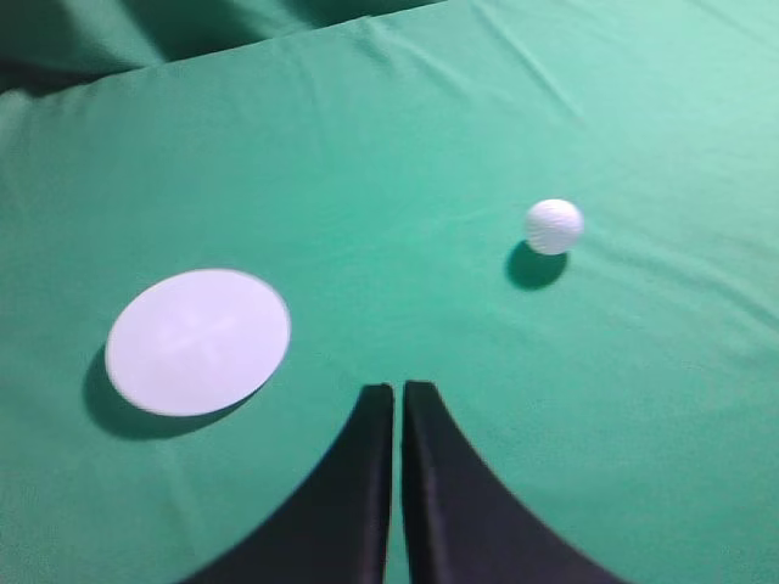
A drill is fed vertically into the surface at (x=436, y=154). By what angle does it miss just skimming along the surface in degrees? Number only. 90
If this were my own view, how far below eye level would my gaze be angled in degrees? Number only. 50
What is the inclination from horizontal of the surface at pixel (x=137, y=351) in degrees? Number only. 9
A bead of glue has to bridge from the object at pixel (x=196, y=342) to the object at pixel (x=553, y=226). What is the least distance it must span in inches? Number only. 7.0
